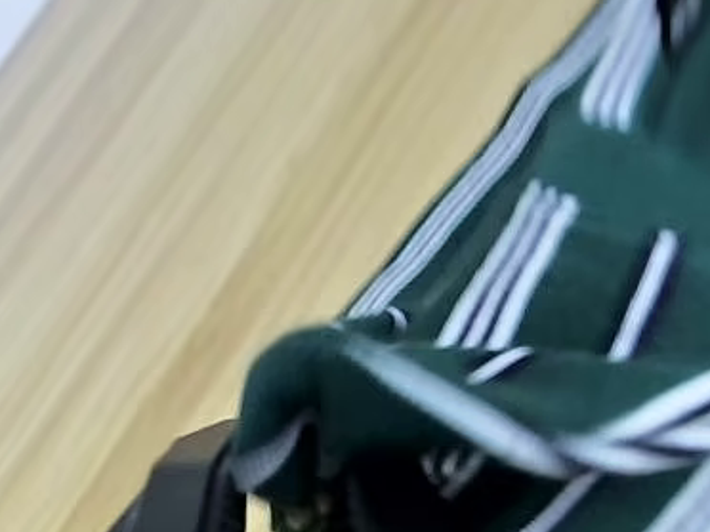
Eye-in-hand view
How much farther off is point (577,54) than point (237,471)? My estimate is 7 inches.
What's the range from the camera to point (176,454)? 3 inches from the camera.
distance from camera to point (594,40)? Depth: 9 inches.
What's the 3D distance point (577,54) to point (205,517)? ~9 inches
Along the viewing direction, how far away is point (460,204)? It's roughly 9 inches from the lens.
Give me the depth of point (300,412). Depth: 3 inches.
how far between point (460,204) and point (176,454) I get 7 inches.
